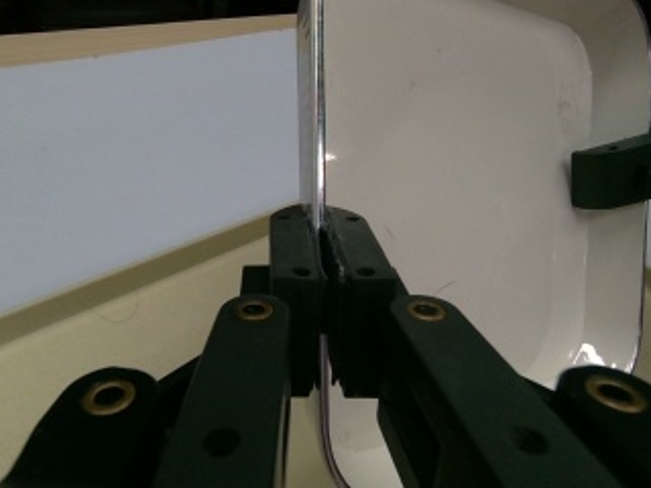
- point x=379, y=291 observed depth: 81 mm
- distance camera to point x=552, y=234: 180 mm
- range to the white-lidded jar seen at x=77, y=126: Can't see any white-lidded jar
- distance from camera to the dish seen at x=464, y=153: 159 mm
